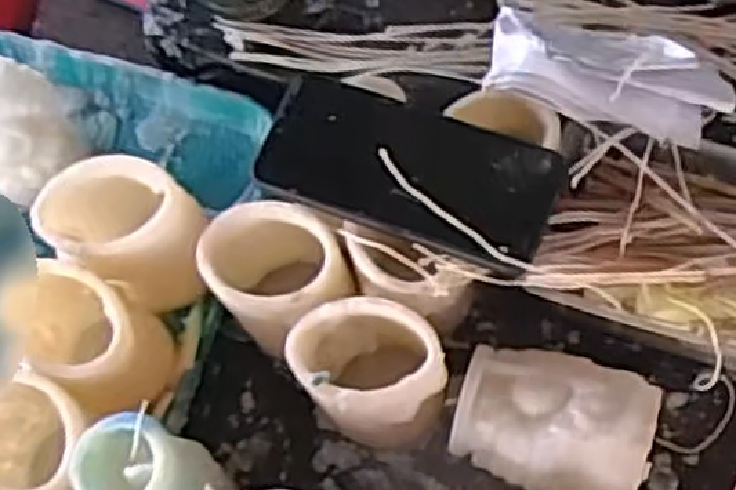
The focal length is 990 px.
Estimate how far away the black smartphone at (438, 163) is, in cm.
53.0
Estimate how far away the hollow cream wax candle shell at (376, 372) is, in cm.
55.1
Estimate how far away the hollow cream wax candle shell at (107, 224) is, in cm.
57.0
